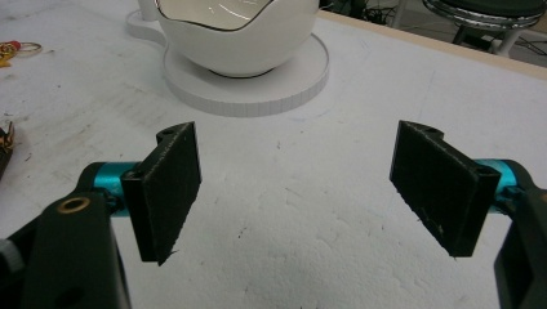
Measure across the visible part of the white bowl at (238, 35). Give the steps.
Physical size ≈ 11.0 cm
Edge pixels: (168, 38), (306, 38)
Apparent size = 306 - 168 = 138 px
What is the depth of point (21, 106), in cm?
24.1
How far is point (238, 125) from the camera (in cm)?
23.0
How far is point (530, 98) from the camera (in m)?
0.27
